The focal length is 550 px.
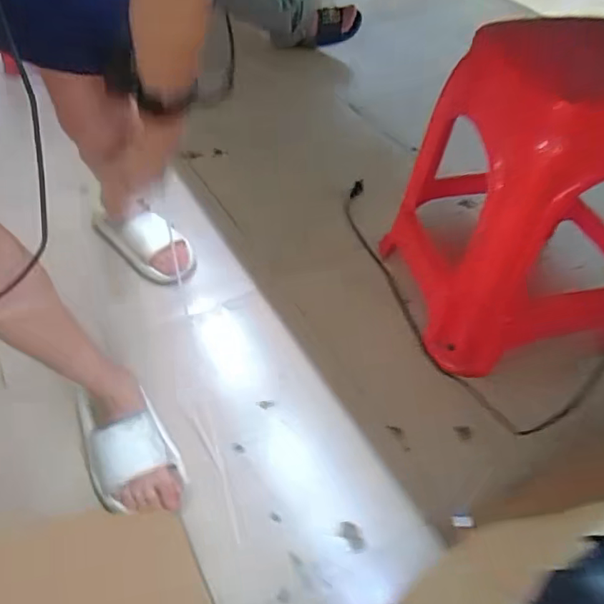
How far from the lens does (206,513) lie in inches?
30.03

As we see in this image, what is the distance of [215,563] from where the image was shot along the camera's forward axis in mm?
720

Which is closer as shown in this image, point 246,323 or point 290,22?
point 246,323

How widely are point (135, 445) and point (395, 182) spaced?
2.581 ft

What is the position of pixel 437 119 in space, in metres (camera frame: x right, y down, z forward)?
(0.220, -0.297, 0.886)

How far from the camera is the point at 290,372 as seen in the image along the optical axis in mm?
950

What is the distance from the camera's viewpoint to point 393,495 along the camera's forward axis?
0.795 meters

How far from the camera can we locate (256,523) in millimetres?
763

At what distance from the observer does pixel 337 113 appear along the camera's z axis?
1.372 meters

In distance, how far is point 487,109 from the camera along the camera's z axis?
789 mm

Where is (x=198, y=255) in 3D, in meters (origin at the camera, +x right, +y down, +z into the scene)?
(-0.208, -0.095, 1.100)

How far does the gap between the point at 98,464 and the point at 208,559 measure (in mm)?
200

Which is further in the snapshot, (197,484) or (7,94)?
(7,94)

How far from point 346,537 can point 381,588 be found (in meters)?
0.077

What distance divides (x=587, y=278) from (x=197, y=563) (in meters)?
0.964

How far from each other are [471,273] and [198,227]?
568mm

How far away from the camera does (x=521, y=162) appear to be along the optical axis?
0.748 meters

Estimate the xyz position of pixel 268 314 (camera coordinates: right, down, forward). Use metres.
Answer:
(-0.063, 0.023, 1.037)

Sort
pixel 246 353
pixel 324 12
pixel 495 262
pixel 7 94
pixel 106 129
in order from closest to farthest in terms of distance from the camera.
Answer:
pixel 106 129 → pixel 495 262 → pixel 246 353 → pixel 7 94 → pixel 324 12

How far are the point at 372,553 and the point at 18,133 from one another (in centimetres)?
118.1

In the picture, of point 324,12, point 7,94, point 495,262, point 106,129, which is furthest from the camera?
point 324,12

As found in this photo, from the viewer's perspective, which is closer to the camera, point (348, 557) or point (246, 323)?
point (348, 557)

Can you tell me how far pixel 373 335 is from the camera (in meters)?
1.012
